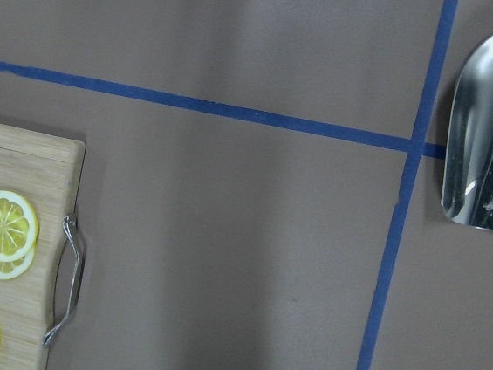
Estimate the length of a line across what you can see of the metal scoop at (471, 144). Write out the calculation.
Actual span ≈ 12.1 cm
Edge pixels: (471, 53), (471, 225)
Span in pixels = 225 − 53 = 172 px
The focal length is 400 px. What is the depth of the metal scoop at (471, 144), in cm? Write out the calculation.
Distance from the camera = focal length × actual span / span in pixels = 400 × 12.1 / 172 = 28.1 cm
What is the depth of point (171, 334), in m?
0.340
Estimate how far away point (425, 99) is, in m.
0.302
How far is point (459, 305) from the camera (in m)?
0.305
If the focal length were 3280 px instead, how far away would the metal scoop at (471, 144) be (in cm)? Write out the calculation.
Distance from the camera = focal length × actual span / span in pixels = 3280 × 12.1 / 172 = 230.7 cm
